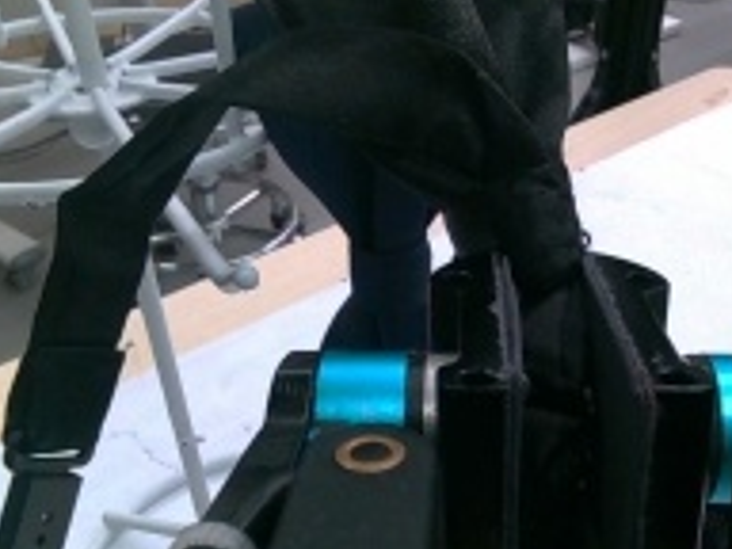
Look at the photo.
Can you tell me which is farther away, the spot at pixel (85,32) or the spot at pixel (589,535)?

That's the spot at pixel (85,32).

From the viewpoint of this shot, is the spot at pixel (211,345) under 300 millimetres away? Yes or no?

No

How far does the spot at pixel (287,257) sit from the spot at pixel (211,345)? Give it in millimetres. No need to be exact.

99 millimetres or so.

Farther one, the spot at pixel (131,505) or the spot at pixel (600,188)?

I think the spot at pixel (600,188).

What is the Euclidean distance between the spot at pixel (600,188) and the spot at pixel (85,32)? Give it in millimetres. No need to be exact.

Roughly 418 millimetres in a straight line.

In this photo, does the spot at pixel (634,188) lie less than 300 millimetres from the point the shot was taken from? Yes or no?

No

